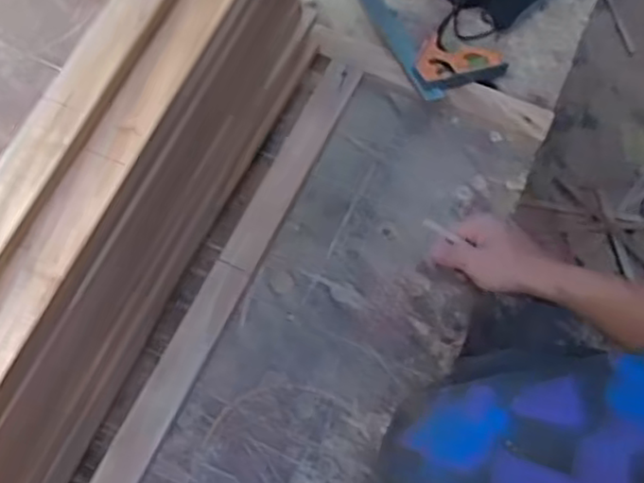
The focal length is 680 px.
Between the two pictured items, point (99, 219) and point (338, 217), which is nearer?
point (99, 219)

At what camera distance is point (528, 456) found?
388 millimetres

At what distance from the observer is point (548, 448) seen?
0.38 meters

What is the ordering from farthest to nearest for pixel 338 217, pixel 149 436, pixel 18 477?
pixel 338 217, pixel 149 436, pixel 18 477

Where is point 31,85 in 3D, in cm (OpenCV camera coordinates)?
(-37.1, -19.9, 85.0)

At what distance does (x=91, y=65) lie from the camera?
1.702 ft

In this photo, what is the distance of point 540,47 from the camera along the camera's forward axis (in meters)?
0.91

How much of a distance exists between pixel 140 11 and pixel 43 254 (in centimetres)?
21.4

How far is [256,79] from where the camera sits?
2.597ft

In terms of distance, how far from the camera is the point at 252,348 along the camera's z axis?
73.2 centimetres

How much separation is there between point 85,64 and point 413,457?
38.3 cm

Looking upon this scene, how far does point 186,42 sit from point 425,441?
0.36 m

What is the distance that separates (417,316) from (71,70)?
0.44m

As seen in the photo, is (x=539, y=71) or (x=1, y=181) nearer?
(x=1, y=181)

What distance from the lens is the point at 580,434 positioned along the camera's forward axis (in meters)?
0.36

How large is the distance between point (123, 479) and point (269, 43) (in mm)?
485

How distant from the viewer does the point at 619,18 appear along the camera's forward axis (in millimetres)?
2293

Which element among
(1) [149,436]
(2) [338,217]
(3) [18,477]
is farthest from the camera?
(2) [338,217]

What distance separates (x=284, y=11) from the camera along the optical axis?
29.03 inches

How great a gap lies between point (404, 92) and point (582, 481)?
59.9 cm

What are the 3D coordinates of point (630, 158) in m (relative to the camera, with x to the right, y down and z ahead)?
(0.896, -0.244, 2.019)

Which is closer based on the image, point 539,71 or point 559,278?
point 559,278

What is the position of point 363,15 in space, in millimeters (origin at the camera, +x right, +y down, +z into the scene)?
(56, -307, 921)
